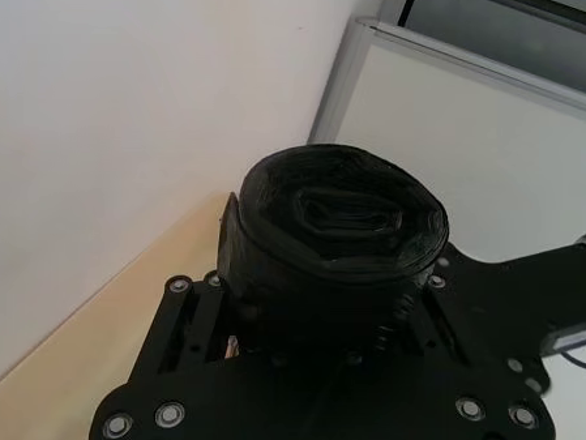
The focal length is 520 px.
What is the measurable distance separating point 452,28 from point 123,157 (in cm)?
70.6

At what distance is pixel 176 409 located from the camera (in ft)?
0.37

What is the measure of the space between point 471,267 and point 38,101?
0.698 feet

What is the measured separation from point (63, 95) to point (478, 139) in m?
0.61

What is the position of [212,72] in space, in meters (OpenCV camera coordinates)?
(-0.061, -0.111, 0.379)

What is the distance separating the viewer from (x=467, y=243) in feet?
2.57

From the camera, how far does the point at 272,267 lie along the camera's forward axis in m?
0.12

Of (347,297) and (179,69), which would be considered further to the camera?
(179,69)

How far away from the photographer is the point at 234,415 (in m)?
0.11

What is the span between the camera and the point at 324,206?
12.8 centimetres

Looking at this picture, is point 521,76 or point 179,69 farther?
point 521,76

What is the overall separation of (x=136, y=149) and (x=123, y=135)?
2.4cm

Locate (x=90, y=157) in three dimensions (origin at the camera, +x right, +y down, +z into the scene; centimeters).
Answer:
(-11.2, -3.5, 28.2)

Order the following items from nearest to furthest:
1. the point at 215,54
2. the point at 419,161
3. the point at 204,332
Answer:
the point at 204,332, the point at 215,54, the point at 419,161

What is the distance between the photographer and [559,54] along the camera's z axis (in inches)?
31.91

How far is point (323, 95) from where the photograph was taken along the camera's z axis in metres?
0.76

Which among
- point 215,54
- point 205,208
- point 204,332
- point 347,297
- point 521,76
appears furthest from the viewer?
point 521,76

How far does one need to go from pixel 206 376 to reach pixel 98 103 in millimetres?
193

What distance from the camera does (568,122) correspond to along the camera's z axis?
26.49 inches

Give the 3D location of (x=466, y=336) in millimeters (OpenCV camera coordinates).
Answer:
(46, 31, 138)

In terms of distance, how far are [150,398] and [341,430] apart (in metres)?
0.04

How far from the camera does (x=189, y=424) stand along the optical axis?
11.1cm
